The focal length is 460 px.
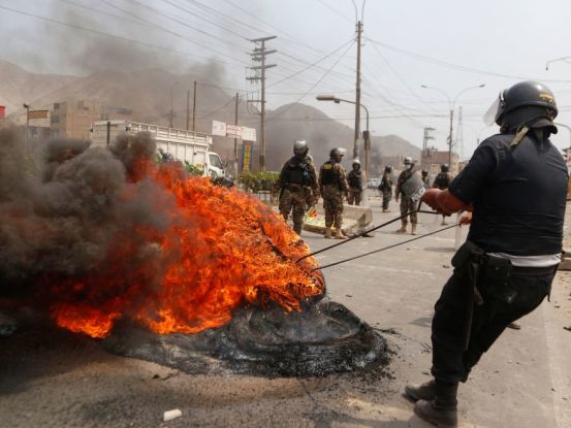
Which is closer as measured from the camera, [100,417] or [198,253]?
[100,417]

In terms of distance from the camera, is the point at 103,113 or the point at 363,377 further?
the point at 103,113

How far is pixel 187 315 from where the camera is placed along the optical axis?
3.67 m

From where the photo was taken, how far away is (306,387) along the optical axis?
10.5 feet

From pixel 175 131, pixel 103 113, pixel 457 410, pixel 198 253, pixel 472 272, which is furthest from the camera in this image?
pixel 103 113

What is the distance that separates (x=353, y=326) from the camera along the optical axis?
13.2 ft

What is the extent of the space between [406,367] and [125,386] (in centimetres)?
216

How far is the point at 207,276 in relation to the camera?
3.74 meters

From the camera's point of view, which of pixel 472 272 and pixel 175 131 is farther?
pixel 175 131

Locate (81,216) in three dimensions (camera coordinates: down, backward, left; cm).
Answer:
(1, -307, 138)

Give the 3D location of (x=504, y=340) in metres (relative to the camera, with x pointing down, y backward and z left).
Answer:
(1.25, -4.55, -2.15)

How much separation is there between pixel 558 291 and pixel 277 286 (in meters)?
5.13

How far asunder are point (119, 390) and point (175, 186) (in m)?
1.77

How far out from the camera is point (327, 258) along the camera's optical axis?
862cm

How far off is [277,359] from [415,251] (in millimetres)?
7167

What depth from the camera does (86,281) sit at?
3322 millimetres

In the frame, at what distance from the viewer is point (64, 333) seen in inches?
144

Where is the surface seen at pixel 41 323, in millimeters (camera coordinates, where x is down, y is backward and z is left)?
(846, -3498, 1883)

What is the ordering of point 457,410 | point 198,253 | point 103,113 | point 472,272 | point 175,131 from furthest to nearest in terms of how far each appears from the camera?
point 103,113, point 175,131, point 198,253, point 457,410, point 472,272

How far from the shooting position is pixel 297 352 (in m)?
3.60

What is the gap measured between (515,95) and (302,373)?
7.73 feet

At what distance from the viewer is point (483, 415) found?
304 cm

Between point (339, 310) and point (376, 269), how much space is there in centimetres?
389
